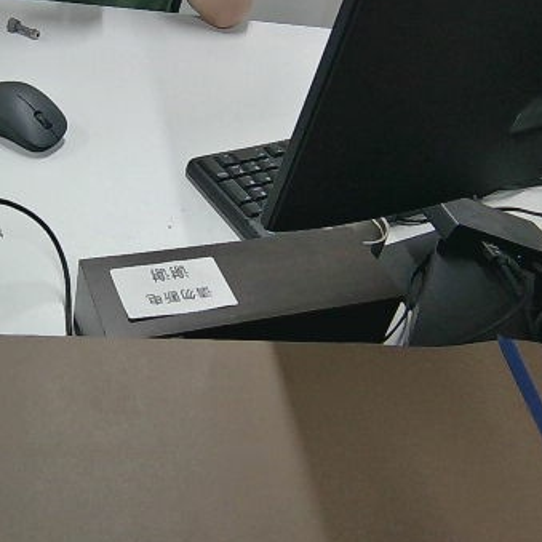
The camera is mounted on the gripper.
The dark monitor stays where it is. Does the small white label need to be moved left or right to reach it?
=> Right.
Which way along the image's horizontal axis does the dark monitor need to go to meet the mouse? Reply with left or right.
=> Left.
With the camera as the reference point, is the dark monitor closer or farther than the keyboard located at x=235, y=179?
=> Closer.
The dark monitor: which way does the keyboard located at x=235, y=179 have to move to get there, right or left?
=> Right.
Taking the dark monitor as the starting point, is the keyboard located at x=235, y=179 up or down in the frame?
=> Down.
